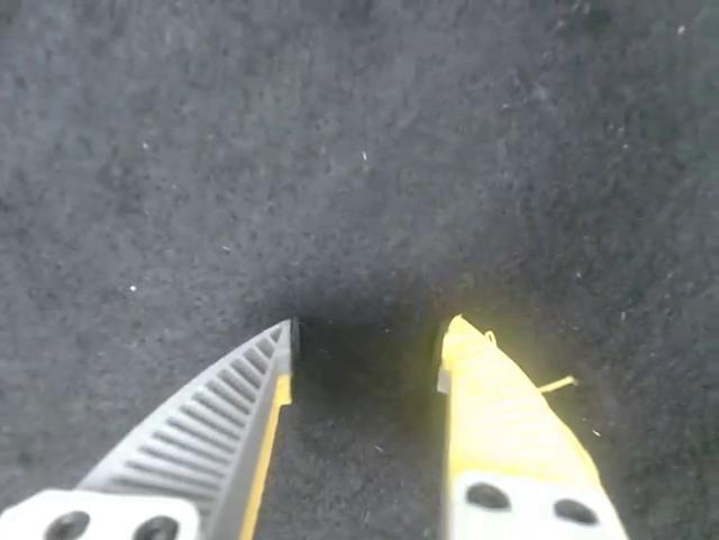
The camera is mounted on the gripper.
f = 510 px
Looking through the camera, the spot at pixel 370,239 is about 114 millimeters away.
Looking through the camera, the spot at pixel 433,336 is about 123 millimeters away.
The spot at pixel 330,152 lies at roughly 107 millimeters from the camera.
